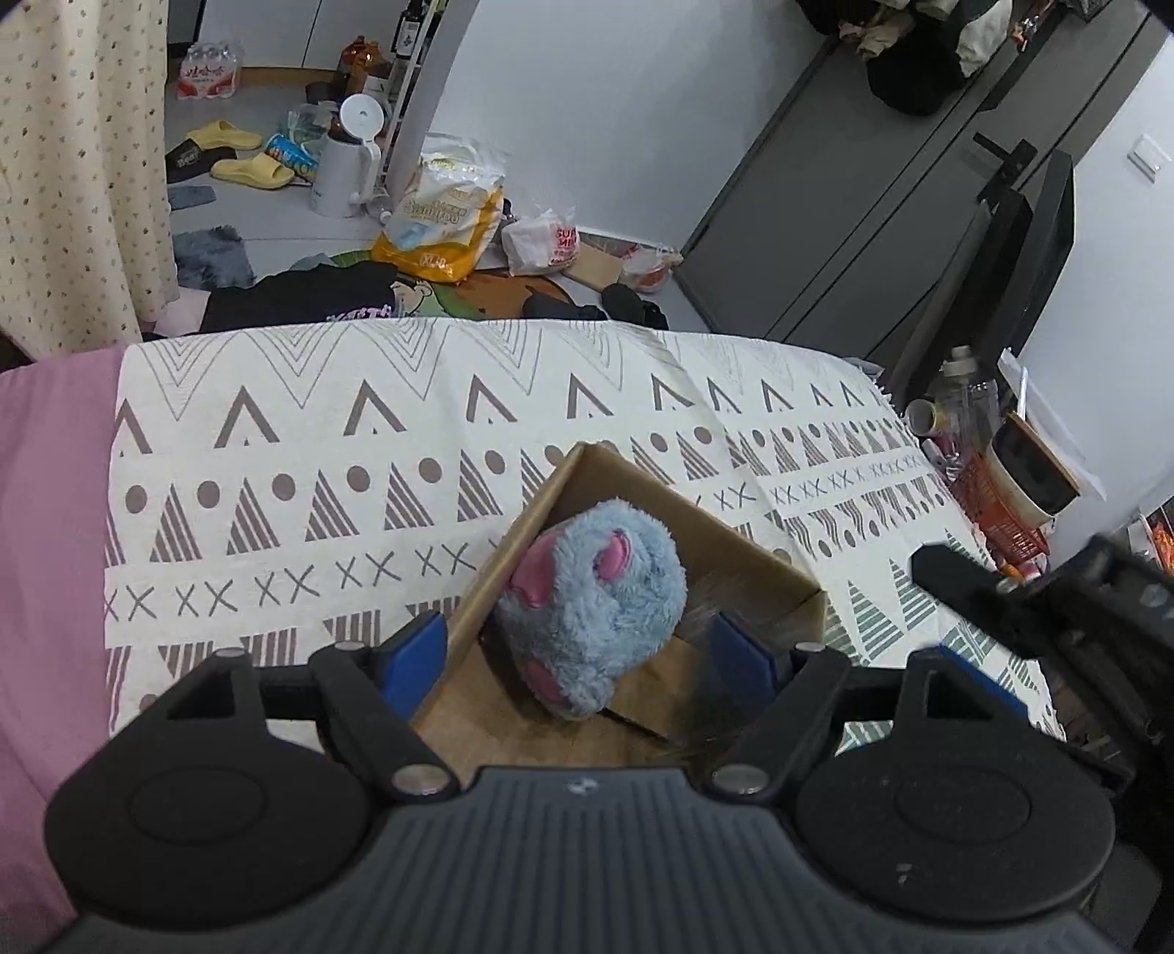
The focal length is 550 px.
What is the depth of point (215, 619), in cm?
21.1
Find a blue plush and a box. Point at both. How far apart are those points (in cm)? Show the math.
Blue plush: pixel (593, 601), depth ~ 22.0 cm
Box: pixel (478, 717), depth ~ 23.5 cm
Gap in the image plane ~ 7.9 cm
Depth gap = 23.5 - 22.0 = 1.5 cm
Distance = sqrt(gap in the image plane**2 + depth gap**2) = sqrt(7.9**2 + 1.5**2) = 8.0 cm
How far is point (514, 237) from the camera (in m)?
1.16
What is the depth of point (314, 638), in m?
0.23
